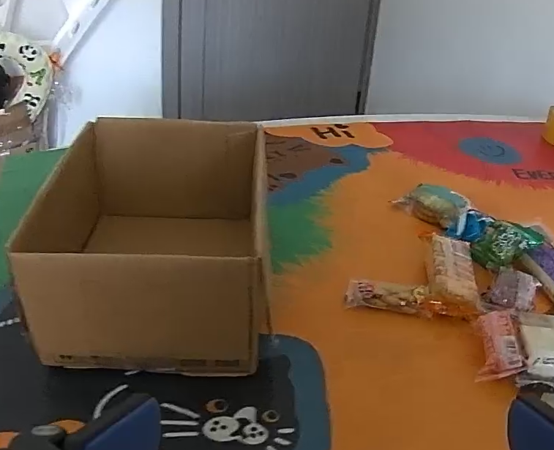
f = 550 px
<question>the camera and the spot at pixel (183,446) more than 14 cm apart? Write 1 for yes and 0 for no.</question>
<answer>1</answer>
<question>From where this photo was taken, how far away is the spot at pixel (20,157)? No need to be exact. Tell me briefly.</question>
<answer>The camera is 60 cm from the spot at pixel (20,157).</answer>
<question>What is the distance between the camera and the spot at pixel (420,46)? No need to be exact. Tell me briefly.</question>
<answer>Roughly 178 cm from the viewpoint.</answer>
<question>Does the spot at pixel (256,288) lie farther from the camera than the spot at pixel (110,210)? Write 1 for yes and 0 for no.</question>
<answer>0</answer>
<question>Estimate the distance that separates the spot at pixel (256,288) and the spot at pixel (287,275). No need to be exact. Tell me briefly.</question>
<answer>Looks like 14 cm.</answer>
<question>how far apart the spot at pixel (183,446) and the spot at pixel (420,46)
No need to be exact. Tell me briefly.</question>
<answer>Best guess: 175 cm.</answer>
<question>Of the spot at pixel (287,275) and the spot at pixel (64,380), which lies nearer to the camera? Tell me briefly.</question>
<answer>It's the spot at pixel (64,380).</answer>
